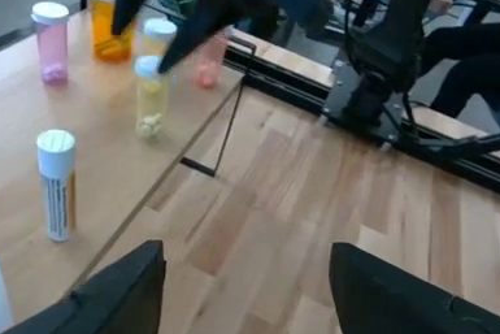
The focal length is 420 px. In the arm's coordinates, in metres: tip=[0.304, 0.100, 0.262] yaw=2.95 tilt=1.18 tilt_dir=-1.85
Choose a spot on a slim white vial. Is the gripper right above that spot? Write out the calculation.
Slim white vial: pixel (56, 185)
Where the gripper would land: below the image
Gap right in the image ≈ -0.080 m
Gap up in the image ≈ 0.096 m
Image right, in the arm's axes = (cos(yaw), sin(yaw)) = (cos(2.95), sin(2.95)) = (-0.982, 0.190)
Image up, in the arm's axes = (-sin(yaw), cos(yaw)) = (-0.190, -0.982)
Move = gap right · image right + gap up · image up = -0.080 · (-0.982, 0.190) + 0.096 · (-0.190, -0.982) = (0.060, -0.109) m
New position = tip + move = (0.304, 0.100) + (0.060, -0.109) = (0.364, -0.009) m
Distance to move = √(0.060² + (-0.109)²) = 0.124 m
Lined up (within 0.02 m)? 0.124 ≥ 0.02, so no
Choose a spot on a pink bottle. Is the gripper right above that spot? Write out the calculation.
Pink bottle: pixel (50, 42)
Where the gripper would land: below the image
Gap right in the image ≈ -0.132 m
Gap up in the image ≈ 0.264 m
Image right, in the arm's axes = (cos(yaw), sin(yaw)) = (cos(2.95), sin(2.95)) = (-0.982, 0.190)
Image up, in the arm's axes = (-sin(yaw), cos(yaw)) = (-0.190, -0.982)
Move = gap right · image right + gap up · image up = -0.132 · (-0.982, 0.190) + 0.264 · (-0.190, -0.982) = (0.079, -0.284) m
New position = tip + move = (0.304, 0.100) + (0.079, -0.284) = (0.383, -0.184) m
Distance to move = √(0.079² + (-0.284)²) = 0.295 m
Lined up (within 0.02 m)? 0.295 ≥ 0.02, so no
